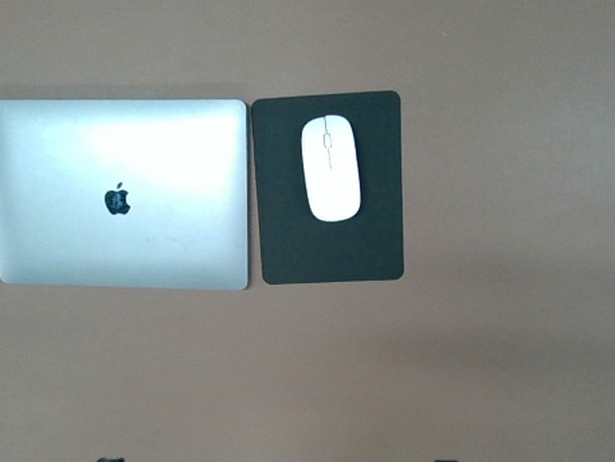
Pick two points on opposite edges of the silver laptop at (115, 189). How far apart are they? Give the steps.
Actual span: about 21.0 cm
Opposite edges: (115, 101), (115, 285)
Span in the image = 285 - 101 = 184 px
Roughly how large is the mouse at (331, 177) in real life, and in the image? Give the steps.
Actual span: about 11.3 cm
Opposite edges: (325, 116), (336, 220)
Span in the image = sqrt((336 - 325)^2 + (220 - 116)^2) = 105 px
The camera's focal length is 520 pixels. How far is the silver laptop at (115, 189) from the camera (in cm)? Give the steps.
Distance from the camera = focal length * actual span / span in the image = 520 * 21.0 / 184 = 59.3 cm
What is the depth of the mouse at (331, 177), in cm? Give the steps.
Distance from the camera = focal length * actual span / span in the image = 520 * 11.3 / 105 = 56.0 cm
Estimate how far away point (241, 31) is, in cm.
56.1
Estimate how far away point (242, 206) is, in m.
0.59
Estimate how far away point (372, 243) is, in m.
0.60
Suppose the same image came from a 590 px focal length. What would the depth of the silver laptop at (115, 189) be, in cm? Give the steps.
Distance from the camera = focal length * actual span / span in the image = 590 * 21.0 / 184 = 67.3 cm
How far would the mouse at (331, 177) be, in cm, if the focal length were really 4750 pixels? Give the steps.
Distance from the camera = focal length * actual span / span in the image = 4750 * 11.3 / 105 = 511.2 cm
